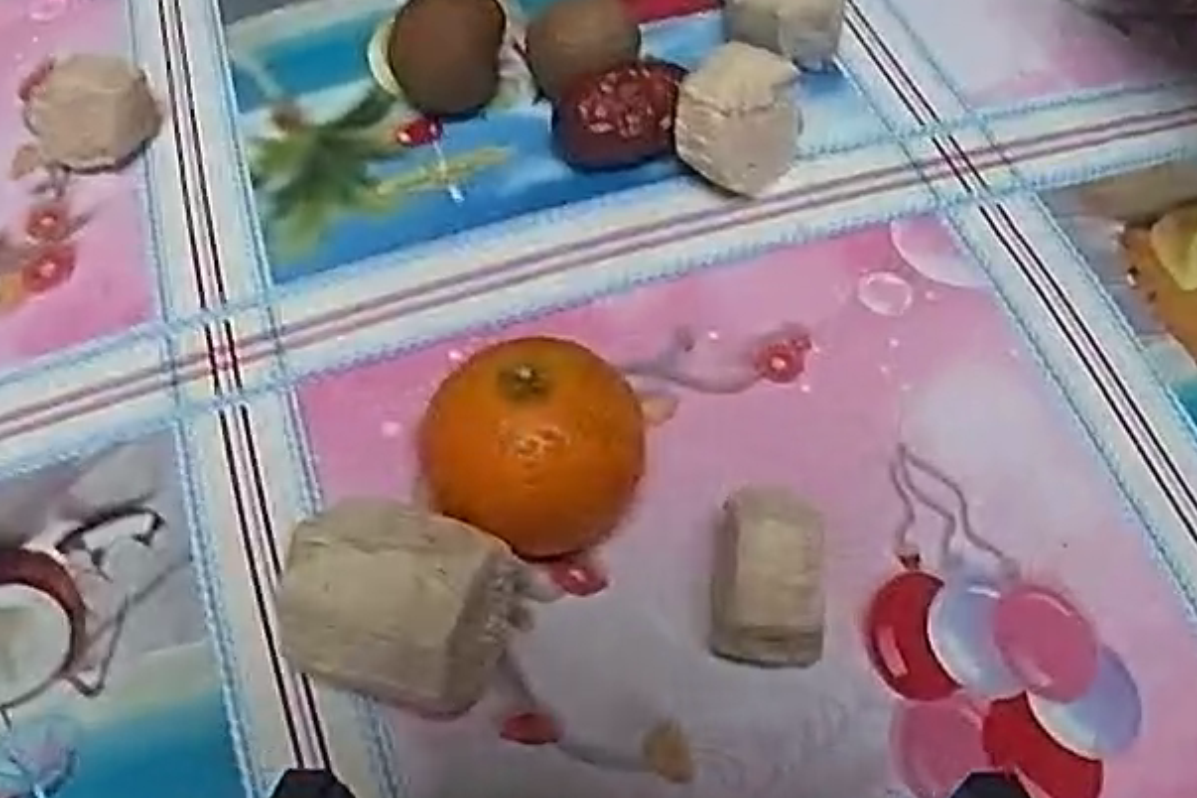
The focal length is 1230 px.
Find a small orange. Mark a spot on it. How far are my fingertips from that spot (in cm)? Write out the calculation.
Where the fingertips would meet: pixel (650, 794), depth ≈ 13.1 cm
Small orange: pixel (538, 427), depth ≈ 16.7 cm
Ahead = object depth − fingertip depth = 16.7 − 13.1 = 3.6 cm
Right of the fingertips ≈ -1.5 cm
Down from the fingertips ≈ -4.1 cm
Total distance = √(ahead² + right² + down²) = √(3.6² + (-1.5)² + (-4.1)²) = 5.7 cm
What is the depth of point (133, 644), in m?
0.176
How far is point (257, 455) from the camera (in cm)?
19.4
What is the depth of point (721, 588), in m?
0.182
